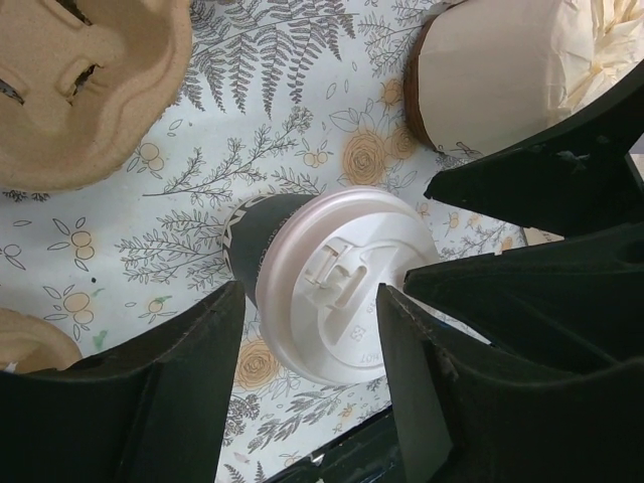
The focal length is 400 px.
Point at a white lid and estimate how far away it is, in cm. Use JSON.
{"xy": [354, 240], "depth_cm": 15.6}
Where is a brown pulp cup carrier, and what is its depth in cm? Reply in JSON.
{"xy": [93, 69], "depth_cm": 17.9}
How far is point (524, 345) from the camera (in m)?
0.16
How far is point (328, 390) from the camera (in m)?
0.33
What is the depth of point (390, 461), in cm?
40.0
